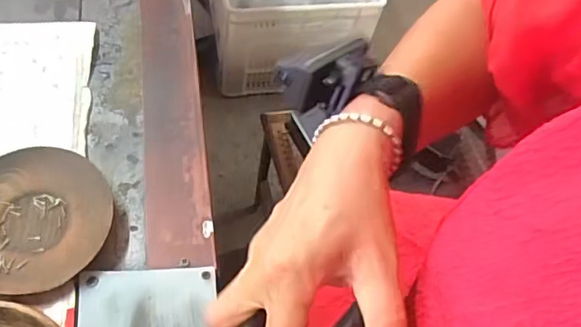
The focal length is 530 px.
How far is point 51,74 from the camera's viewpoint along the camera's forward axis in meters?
0.450

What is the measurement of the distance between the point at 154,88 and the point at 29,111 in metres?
0.106

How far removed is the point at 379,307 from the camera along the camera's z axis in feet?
0.880

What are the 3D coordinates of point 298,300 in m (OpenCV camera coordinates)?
(0.003, 0.070, 0.265)

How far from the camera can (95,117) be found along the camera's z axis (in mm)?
436

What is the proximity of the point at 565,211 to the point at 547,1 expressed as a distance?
0.374 feet

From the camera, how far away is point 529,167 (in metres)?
0.243

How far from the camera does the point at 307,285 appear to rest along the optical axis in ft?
0.875

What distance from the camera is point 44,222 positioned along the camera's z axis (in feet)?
1.217

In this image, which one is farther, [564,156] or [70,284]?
[70,284]

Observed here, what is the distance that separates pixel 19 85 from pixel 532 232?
0.403m

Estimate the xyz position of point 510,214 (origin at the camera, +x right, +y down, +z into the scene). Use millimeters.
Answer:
(93, 23, 242)

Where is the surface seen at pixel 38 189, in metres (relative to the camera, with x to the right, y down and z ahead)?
(-0.191, 0.020, 0.382)

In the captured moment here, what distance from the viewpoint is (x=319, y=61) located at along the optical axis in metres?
0.338

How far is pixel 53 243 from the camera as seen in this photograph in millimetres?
363

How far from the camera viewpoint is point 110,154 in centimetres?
41.7

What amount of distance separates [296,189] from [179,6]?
28.6 cm

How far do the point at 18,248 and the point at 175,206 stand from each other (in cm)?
11.7
